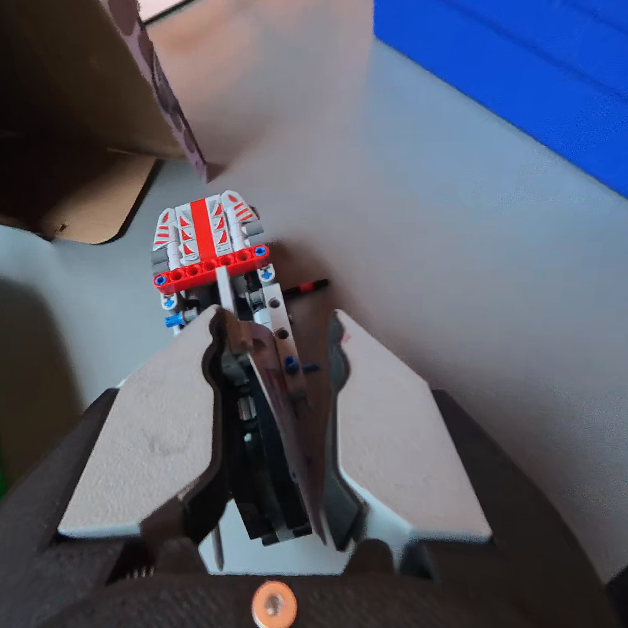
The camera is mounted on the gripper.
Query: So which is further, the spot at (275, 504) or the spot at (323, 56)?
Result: The spot at (323, 56)
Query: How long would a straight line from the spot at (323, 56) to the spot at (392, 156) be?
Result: 4.7 inches
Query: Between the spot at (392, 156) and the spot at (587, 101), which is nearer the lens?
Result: The spot at (587, 101)
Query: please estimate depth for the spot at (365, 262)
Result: 9.9 inches
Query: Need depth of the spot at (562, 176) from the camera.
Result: 10.7 inches
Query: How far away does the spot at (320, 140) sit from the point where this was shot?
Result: 11.6 inches
